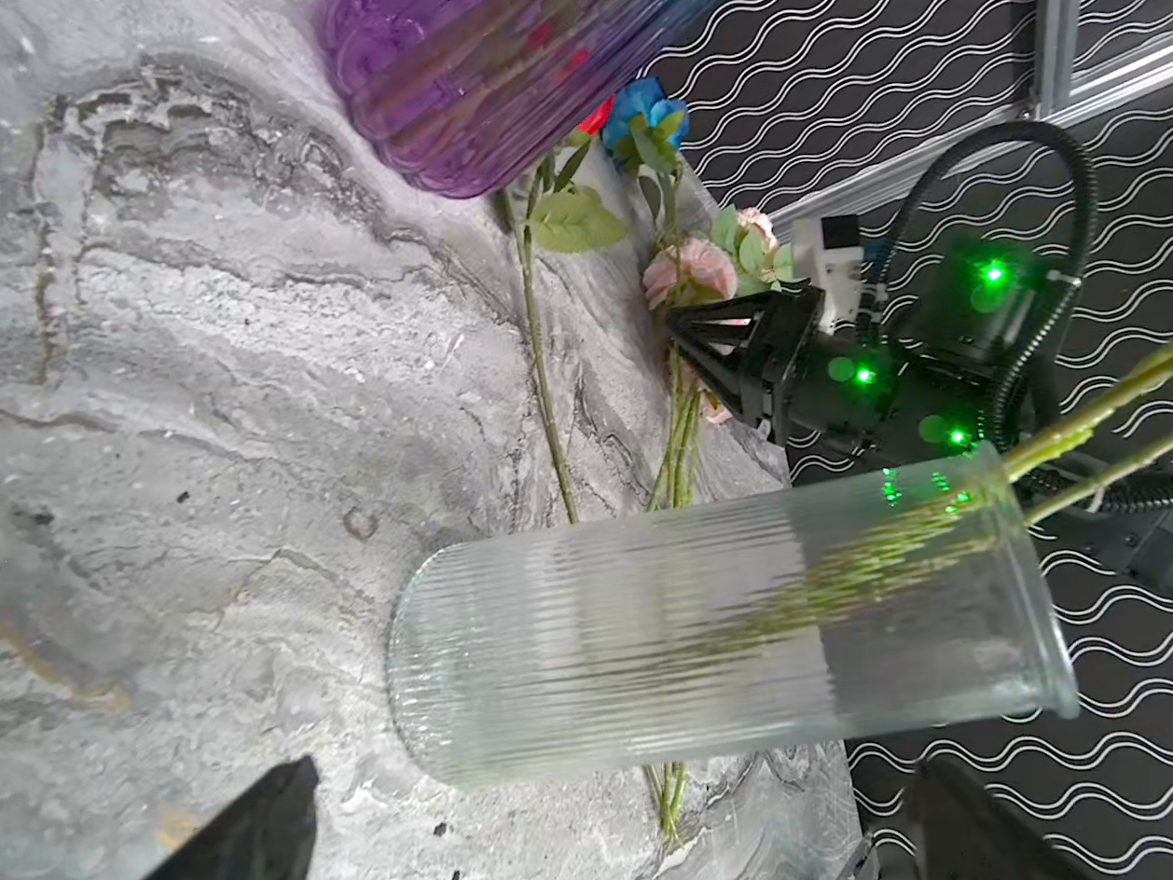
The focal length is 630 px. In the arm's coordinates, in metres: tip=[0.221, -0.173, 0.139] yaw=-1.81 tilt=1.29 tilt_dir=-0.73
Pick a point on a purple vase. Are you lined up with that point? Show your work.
Purple vase: pixel (498, 11)
Going straight down, the gripper lands at: (146, 809)
Error right in the picture: about -0.005 m, after correcting for the viewing angle (in raw pixels, the point is right of the landing spot)
Error up in the picture: about 0.246 m
Picture right, in the arm's axes = (cos(yaw), sin(yaw)) = (cos(-1.81), sin(-1.81)) = (-0.237, -0.972)
Picture up, in the arm's axes = (-sin(yaw), cos(yaw)) = (0.972, -0.237)
Move = error right * picture right + error up * picture up = -0.005 * (-0.237, -0.972) + 0.246 * (0.972, -0.237) = (0.240, -0.053) m
Goal = tip + move = (0.221, -0.173) + (0.240, -0.053) = (0.461, -0.226) m
Distance to move = sqrt(0.240^2 + (-0.053)^2) = 0.246 m
Lined up (within 0.02 m)? 0.246 >= 0.02, so no
